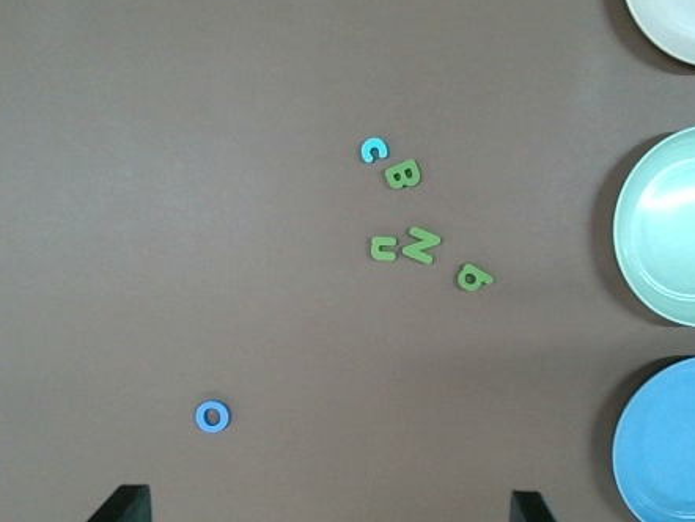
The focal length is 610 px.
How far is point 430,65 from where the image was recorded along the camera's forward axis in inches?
23.62

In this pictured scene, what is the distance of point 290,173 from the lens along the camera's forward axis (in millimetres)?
606

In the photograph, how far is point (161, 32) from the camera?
60.1 centimetres

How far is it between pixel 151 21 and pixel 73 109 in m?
0.11

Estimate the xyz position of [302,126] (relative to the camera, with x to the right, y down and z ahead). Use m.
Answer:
(-0.043, -0.131, 0.604)

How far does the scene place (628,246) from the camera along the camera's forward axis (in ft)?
1.95

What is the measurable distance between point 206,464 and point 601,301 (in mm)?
437

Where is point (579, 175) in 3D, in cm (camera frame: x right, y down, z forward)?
(23.2, -8.5, 60.4)

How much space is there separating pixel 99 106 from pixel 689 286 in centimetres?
61.3

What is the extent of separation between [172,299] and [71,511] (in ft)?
0.81

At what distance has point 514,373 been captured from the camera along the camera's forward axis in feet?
2.02

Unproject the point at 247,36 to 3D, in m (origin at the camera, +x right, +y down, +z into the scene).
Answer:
(-0.096, -0.215, 0.600)

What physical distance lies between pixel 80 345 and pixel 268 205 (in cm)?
23.5

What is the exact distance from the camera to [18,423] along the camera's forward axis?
62.0 cm

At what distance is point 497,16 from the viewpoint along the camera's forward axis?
0.60 metres

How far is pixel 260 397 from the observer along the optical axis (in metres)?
0.62

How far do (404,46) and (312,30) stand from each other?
91 mm

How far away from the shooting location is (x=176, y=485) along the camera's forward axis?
0.62m
